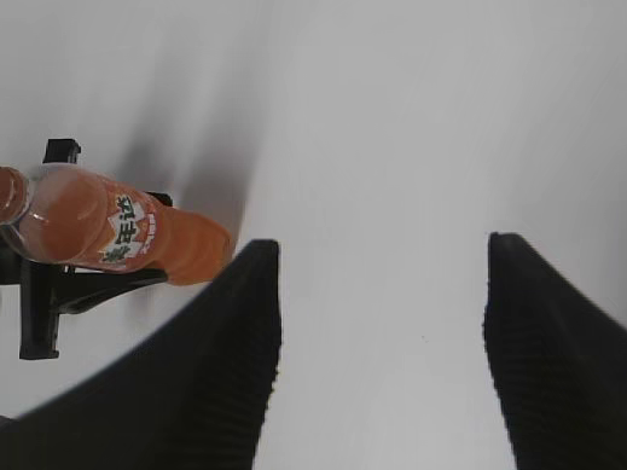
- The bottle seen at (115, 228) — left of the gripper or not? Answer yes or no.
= yes
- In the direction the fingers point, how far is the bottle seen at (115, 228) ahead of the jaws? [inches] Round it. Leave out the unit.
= 9
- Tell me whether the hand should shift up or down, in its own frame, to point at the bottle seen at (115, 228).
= down
